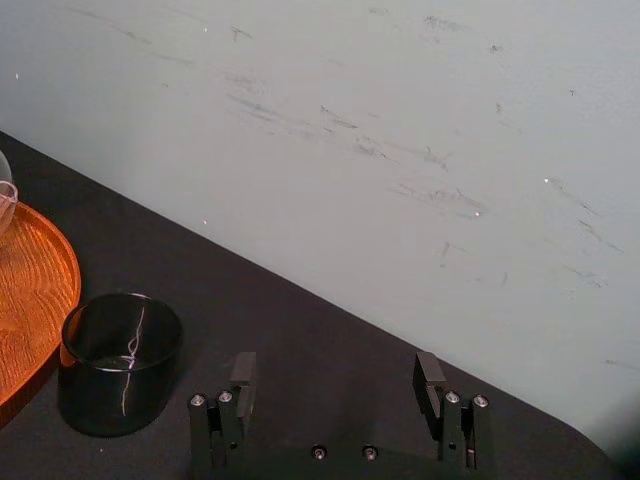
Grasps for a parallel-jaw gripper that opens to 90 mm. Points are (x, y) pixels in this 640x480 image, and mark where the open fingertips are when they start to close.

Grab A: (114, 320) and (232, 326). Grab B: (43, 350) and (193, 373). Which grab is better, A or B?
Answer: B

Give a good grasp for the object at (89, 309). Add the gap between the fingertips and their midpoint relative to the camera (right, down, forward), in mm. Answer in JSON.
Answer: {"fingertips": [[37, 361], [193, 364]], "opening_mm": 87, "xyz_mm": [-124, 72, 242]}

